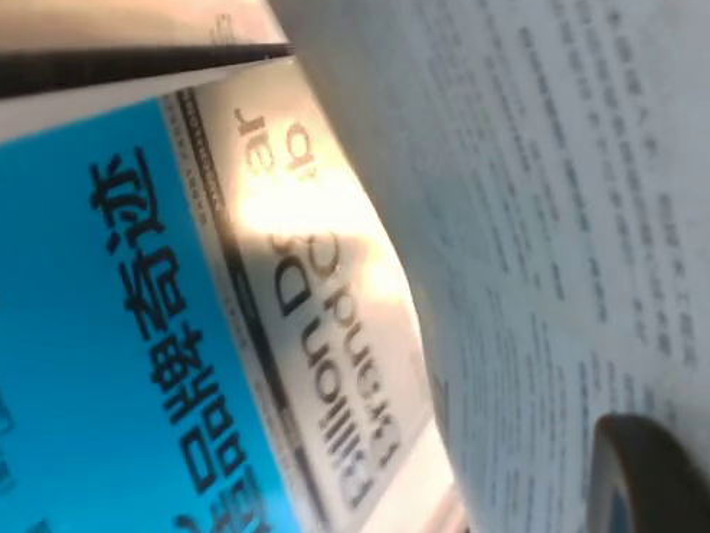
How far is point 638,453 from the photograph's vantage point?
98 mm

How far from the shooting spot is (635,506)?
87 millimetres

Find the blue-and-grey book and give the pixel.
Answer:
[163, 375]

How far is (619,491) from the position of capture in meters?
0.094

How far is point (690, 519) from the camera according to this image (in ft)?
0.274
